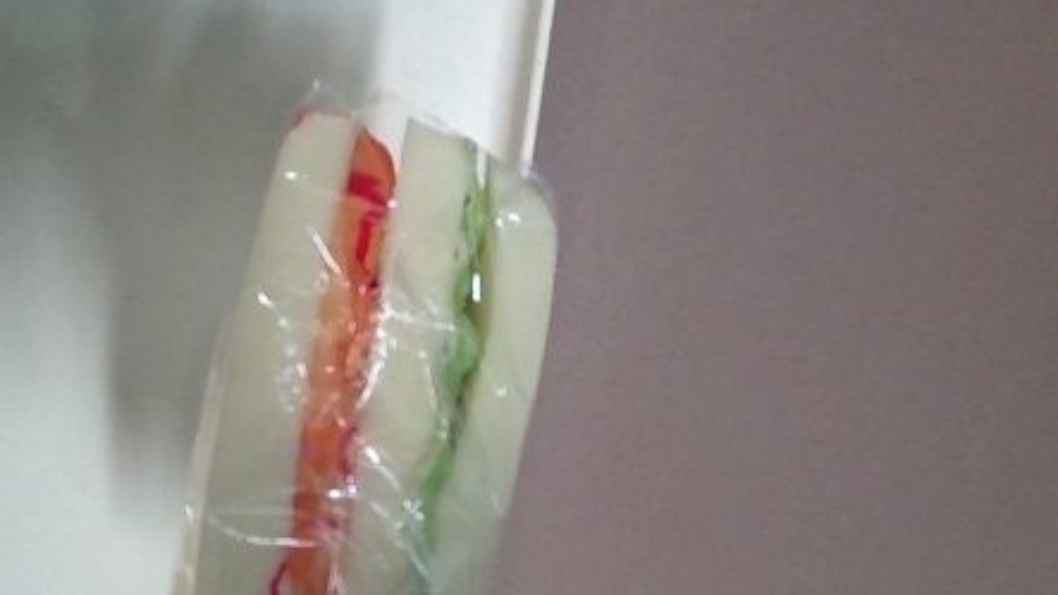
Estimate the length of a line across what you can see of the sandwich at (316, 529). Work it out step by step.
Actual span ≈ 4.3 cm
Edges: (189, 499), (484, 570)
Span in the image = √((484 − 189)² + (570 − 499)²) = 303 px
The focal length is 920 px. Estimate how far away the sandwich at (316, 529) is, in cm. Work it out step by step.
Depth = focal length × actual span / span in the image = 920 × 4.3 / 303 = 13.1 cm
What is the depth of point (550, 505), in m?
0.304
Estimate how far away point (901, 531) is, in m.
0.326
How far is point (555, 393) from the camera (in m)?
0.289
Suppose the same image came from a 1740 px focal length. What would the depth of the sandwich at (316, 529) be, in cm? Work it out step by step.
Depth = focal length × actual span / span in the image = 1740 × 4.3 / 303 = 24.7 cm
